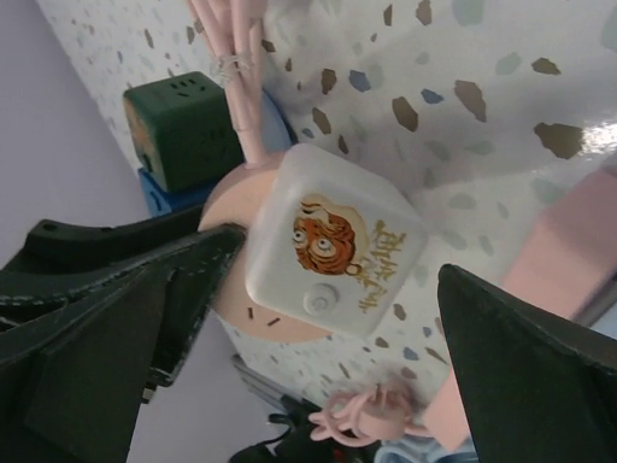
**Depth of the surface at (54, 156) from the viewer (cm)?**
74.0 centimetres.

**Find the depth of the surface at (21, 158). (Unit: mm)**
719 millimetres.

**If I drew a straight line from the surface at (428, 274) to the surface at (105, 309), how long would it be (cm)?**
22.0 centimetres.

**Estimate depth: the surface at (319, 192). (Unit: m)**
0.165 metres.

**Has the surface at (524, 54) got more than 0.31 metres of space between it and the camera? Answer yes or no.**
No.

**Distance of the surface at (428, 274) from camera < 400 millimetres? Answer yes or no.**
Yes.

